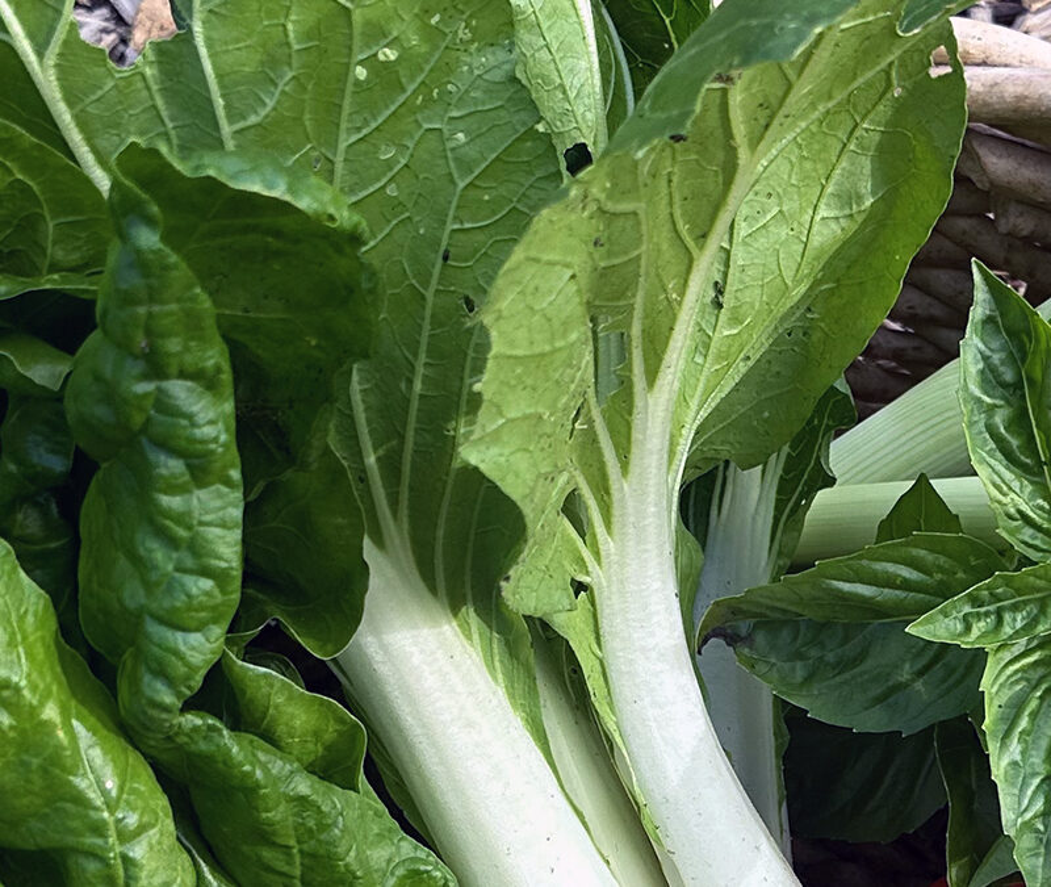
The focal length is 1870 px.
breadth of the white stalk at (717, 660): 0.03 m
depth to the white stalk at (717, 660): 0.60 m
